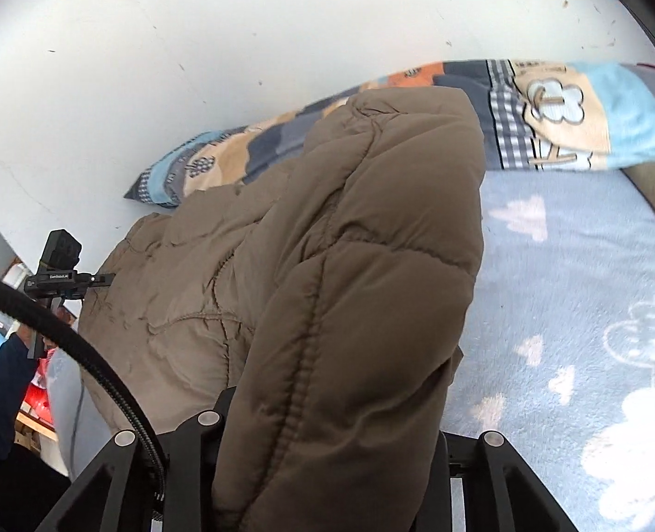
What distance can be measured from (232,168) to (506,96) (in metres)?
0.683

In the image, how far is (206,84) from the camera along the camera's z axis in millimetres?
1062

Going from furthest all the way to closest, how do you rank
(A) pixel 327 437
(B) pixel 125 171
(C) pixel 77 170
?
(B) pixel 125 171, (C) pixel 77 170, (A) pixel 327 437

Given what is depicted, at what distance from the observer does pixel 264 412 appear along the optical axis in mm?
64

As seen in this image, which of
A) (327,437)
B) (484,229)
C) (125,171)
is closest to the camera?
(327,437)

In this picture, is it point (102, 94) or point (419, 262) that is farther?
point (102, 94)

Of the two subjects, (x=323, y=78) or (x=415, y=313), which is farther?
(x=323, y=78)

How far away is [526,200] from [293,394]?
418 millimetres

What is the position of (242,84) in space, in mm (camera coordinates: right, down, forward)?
(-346, -801, 1009)

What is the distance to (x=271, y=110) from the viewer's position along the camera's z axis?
1.066 m

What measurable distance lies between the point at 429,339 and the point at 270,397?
43mm

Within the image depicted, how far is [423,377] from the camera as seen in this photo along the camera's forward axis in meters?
0.064

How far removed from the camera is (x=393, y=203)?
8.5cm

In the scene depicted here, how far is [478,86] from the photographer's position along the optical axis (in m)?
0.359

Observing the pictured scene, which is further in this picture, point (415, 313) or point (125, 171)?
point (125, 171)

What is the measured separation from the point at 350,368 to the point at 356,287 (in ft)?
0.073

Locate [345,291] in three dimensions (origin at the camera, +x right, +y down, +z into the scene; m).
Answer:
(0.005, 0.007, 0.077)

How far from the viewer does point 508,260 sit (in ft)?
0.895

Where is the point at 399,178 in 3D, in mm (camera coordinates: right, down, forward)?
(24, -29, 89)

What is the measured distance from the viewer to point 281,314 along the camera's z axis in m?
0.078

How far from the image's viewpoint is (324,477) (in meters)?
0.050

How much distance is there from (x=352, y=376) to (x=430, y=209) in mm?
54

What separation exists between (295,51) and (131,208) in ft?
2.860
